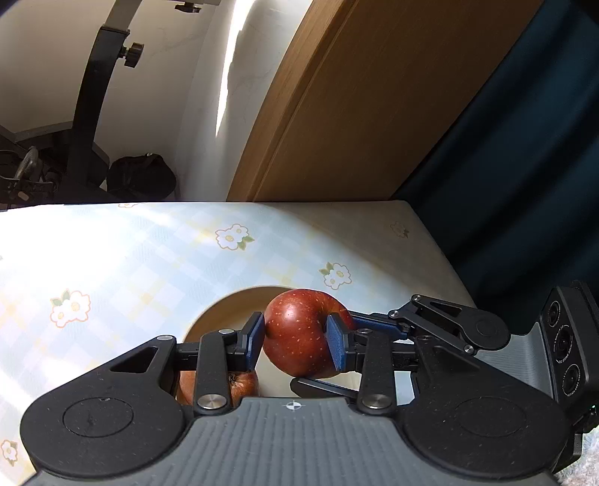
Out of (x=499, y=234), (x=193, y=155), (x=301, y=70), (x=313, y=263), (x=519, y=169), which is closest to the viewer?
(x=301, y=70)

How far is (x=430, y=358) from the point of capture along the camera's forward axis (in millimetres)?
72

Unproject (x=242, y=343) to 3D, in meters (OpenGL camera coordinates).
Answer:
(-0.021, -0.035, -0.104)

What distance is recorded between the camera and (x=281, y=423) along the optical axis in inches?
2.15

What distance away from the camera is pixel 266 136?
0.33 metres

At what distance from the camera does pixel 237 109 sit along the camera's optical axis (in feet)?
1.38

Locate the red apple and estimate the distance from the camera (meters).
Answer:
[305,333], 0.142 meters

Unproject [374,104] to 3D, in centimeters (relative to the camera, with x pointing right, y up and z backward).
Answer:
(10.0, 19.1, -31.4)

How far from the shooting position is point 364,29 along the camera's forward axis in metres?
0.21

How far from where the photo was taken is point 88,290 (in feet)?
0.66

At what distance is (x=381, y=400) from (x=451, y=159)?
1.764ft

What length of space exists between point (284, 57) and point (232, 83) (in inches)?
8.35

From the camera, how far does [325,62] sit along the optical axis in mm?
242

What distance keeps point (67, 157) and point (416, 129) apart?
2.356 feet

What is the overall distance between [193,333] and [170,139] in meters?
0.87

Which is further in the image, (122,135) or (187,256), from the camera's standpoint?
(122,135)

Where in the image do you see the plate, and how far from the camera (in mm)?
(225, 310), 229 mm

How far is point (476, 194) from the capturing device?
18.18 inches

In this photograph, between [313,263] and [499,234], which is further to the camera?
[499,234]
